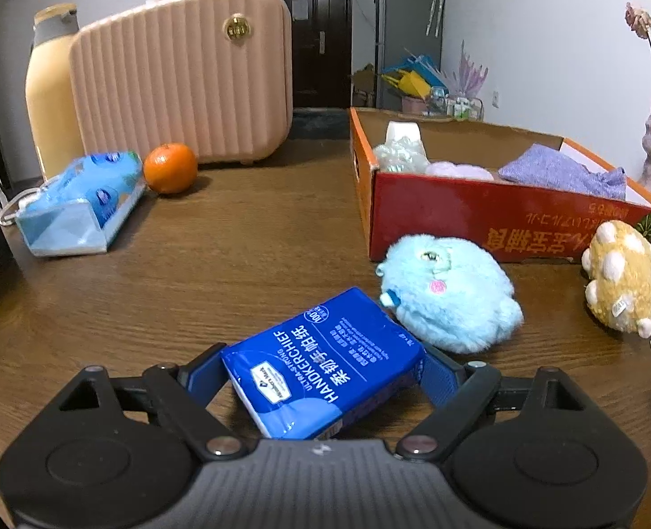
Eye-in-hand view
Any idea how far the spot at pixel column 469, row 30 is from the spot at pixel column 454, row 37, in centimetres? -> 34.8 cm
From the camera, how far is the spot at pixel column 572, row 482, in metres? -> 0.038 m
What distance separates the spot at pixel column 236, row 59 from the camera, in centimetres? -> 32.2 cm
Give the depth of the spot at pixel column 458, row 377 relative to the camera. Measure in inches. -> 4.1 in
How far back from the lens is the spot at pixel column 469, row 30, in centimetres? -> 170.6 cm
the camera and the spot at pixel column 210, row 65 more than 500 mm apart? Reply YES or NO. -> NO
